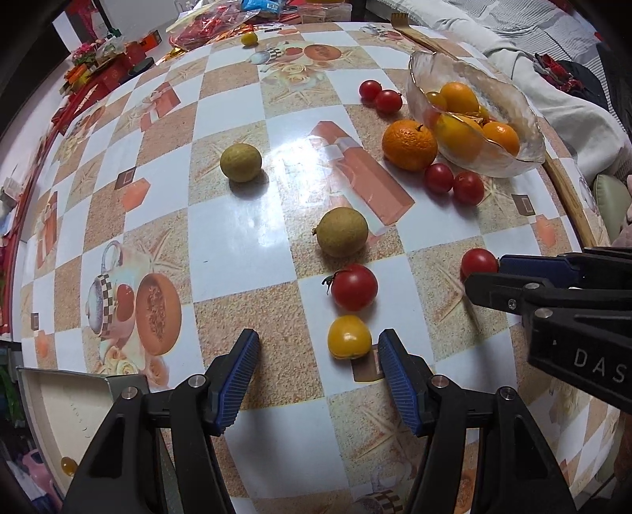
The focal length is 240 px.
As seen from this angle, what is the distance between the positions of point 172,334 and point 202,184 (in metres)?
0.103

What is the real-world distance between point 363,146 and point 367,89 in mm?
60

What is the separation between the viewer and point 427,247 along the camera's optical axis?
0.450ft

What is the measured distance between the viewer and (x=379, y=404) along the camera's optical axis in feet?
0.381

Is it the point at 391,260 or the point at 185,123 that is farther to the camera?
the point at 185,123

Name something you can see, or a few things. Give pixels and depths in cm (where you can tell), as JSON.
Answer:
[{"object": "white tray", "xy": [59, 411]}, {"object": "green-brown longan", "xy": [342, 232], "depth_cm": 11.8}, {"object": "red tomato", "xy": [354, 287], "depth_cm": 11.4}, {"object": "yellow cherry tomato", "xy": [348, 337], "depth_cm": 11.0}]

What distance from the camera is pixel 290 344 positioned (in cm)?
12.6

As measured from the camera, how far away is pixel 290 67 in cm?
18.7

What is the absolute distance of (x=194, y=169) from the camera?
0.156m

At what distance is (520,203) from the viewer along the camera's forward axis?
146 mm

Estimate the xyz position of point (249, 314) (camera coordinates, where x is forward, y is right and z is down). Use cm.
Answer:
(13.0, -3.8, 2.4)

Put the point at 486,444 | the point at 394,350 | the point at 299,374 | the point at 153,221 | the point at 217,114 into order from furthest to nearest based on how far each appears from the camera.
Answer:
the point at 217,114 > the point at 153,221 > the point at 299,374 > the point at 394,350 > the point at 486,444

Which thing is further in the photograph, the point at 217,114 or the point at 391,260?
the point at 217,114

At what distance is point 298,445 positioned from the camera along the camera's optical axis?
11.1 cm

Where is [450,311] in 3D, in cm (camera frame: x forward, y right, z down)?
(12.7, 7.8, 2.5)

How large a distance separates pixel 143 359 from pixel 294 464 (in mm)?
116

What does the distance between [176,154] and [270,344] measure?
16.8 cm

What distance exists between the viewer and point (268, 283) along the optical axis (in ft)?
0.439
